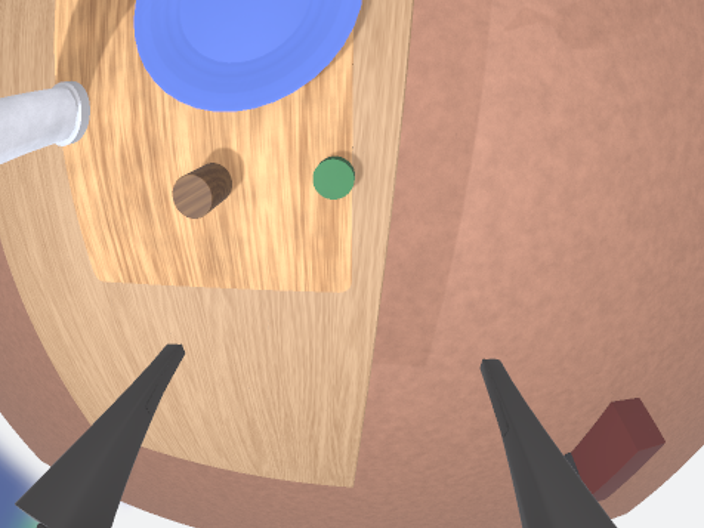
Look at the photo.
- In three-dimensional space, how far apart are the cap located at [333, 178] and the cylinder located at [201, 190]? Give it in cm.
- 13.6 centimetres.
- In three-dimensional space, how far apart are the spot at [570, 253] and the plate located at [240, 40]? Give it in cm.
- 125.9 centimetres.
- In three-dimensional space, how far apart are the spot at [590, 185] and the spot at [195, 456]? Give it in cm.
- 146.9 centimetres.
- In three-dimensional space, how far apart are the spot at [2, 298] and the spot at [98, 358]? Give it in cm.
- 206.7 centimetres.
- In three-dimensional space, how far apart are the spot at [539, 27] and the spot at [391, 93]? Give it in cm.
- 88.4 centimetres.
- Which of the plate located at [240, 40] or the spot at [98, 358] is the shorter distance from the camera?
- The plate located at [240, 40].
